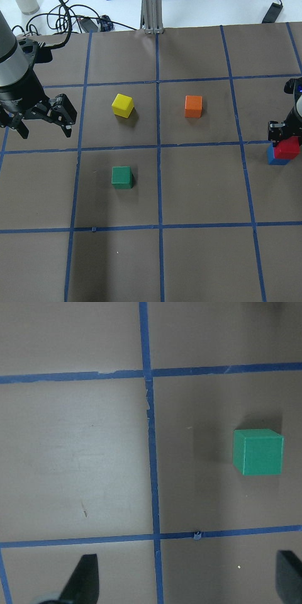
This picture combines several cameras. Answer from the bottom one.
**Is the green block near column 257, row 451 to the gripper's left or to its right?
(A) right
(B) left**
(A) right

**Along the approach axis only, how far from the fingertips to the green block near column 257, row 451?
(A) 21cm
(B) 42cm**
(A) 21cm

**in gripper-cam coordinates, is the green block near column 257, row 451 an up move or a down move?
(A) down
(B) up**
(B) up

